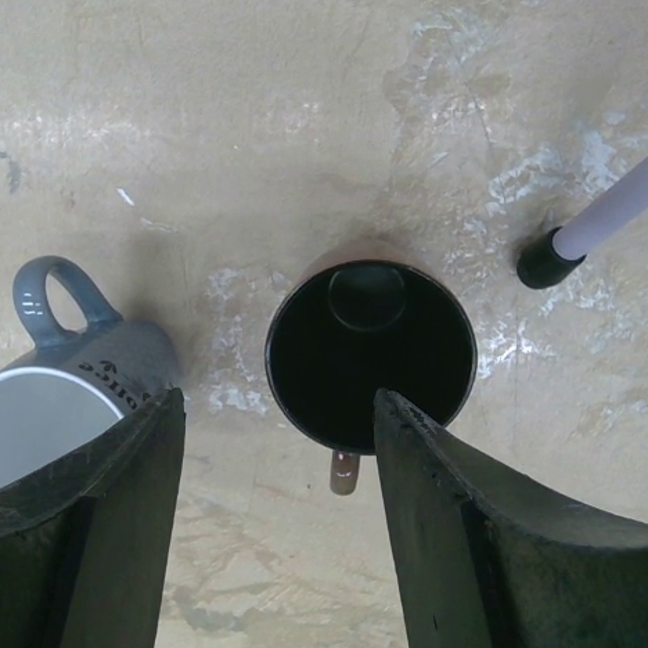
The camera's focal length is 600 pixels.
If the arm picks up objects in order from the right of the image to the left, which does it grab first, the handled mug at column 58, row 388 or the open cup at column 369, row 351?
Answer:
the open cup
Which vertical rule-of-thirds line is the handled mug at column 58, row 388 farther from: left or right?
Answer:
right
